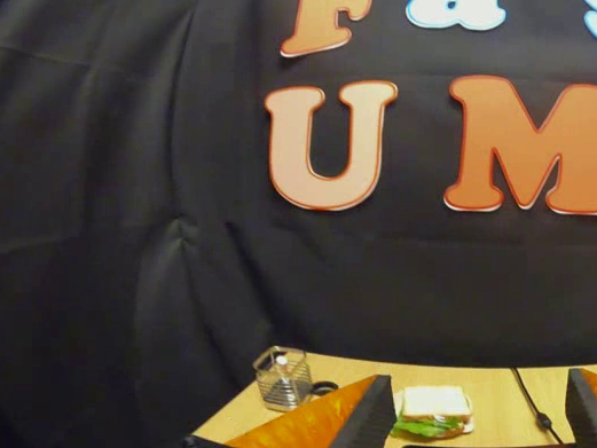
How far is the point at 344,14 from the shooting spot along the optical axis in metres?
0.83

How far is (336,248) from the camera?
85.3cm

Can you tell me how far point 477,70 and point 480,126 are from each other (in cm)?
15.5

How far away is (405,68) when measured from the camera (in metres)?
0.75

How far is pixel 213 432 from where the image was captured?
1.664 feet

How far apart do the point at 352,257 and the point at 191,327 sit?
505 mm

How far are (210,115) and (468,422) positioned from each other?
1.00 meters

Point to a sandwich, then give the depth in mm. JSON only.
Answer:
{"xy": [431, 410], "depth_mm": 469}

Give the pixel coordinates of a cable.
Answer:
(540, 416)

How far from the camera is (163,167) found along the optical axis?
93.4cm

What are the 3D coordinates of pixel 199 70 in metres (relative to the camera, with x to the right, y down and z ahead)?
(-0.336, -0.474, 0.972)

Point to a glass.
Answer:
(281,376)

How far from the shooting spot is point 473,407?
50.3 cm

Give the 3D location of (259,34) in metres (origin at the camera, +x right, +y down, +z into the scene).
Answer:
(-0.174, -0.591, 0.944)

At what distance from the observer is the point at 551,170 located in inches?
23.82

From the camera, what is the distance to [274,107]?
91.3cm

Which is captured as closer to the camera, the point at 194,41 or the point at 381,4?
the point at 381,4

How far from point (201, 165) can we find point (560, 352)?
3.478 ft

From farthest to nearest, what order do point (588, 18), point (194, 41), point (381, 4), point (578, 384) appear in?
point (194, 41), point (381, 4), point (588, 18), point (578, 384)

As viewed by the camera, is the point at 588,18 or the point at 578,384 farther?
the point at 588,18
